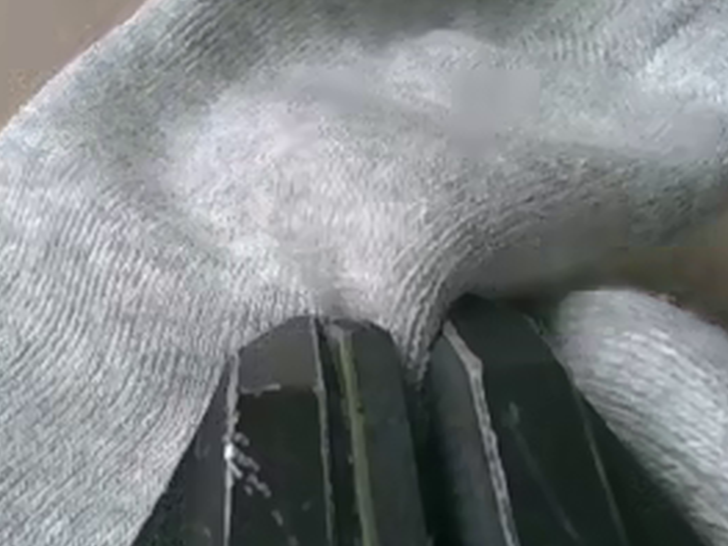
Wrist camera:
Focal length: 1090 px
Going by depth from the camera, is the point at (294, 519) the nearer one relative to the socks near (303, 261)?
yes

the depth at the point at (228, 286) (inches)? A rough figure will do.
4 in

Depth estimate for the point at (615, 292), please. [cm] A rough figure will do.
10 cm

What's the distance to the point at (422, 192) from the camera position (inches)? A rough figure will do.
4 in

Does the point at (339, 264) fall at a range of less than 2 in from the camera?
no

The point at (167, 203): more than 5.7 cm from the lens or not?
yes

